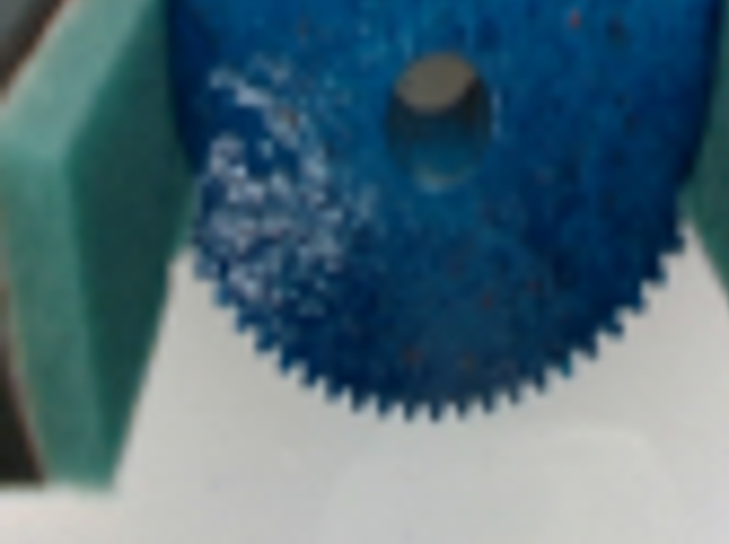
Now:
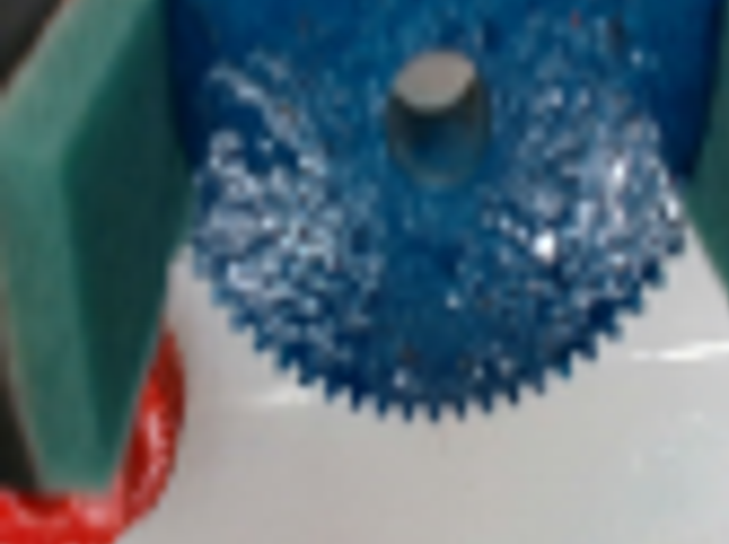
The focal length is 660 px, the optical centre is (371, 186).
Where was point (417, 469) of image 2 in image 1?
out of view
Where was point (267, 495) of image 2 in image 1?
out of view
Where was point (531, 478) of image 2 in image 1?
out of view
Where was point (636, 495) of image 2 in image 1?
out of view
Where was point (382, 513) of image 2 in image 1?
out of view
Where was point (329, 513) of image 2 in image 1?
out of view
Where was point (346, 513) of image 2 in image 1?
out of view
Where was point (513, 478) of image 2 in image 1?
out of view
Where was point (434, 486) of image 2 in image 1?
out of view
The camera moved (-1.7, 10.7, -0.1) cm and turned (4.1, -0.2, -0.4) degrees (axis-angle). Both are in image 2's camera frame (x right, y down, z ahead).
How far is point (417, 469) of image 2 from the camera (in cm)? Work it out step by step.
In image 1: out of view, so can't triangulate
Depth ~ 39.8 cm
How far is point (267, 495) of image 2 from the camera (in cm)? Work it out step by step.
In image 1: out of view, so can't triangulate
Depth ~ 40.7 cm
